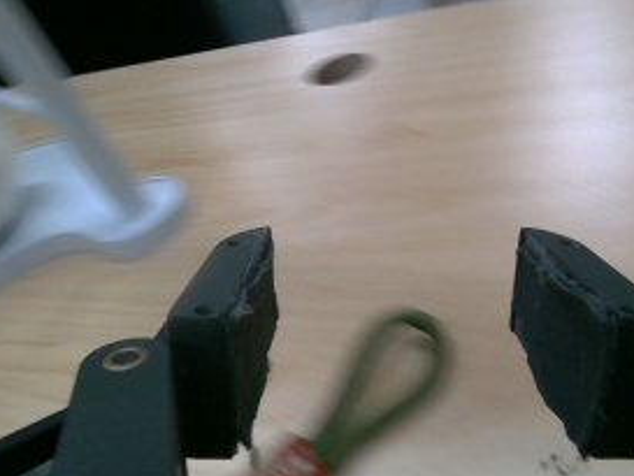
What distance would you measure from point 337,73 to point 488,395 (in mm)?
309

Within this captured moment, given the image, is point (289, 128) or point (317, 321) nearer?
point (317, 321)

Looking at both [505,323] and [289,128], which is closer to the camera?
[505,323]

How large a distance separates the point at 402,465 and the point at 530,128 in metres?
0.197

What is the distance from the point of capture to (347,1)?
205.4 centimetres

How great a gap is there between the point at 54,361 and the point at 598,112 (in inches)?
12.67

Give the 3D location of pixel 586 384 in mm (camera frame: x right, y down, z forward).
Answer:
(40, 22, 71)

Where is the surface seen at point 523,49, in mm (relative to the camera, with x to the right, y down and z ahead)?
(144, -131, 340)

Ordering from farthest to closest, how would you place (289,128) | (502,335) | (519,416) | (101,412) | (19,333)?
(289,128) > (19,333) > (502,335) > (519,416) > (101,412)

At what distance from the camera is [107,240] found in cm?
30.2

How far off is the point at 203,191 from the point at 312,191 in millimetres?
87

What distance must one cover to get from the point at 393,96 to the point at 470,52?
69 mm

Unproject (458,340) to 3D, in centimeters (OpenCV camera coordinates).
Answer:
(5.6, 4.1, 19.7)

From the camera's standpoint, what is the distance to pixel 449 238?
23.9 centimetres

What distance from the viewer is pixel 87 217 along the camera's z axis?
1.082 ft

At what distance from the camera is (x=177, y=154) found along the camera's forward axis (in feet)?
1.330

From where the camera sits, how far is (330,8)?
206.9cm

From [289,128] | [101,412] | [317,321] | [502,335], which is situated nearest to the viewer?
[101,412]

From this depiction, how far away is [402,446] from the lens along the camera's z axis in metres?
0.175

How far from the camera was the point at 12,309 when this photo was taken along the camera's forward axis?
12.79 inches

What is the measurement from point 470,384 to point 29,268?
28.9cm

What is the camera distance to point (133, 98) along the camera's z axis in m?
0.532

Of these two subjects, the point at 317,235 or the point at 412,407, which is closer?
the point at 412,407
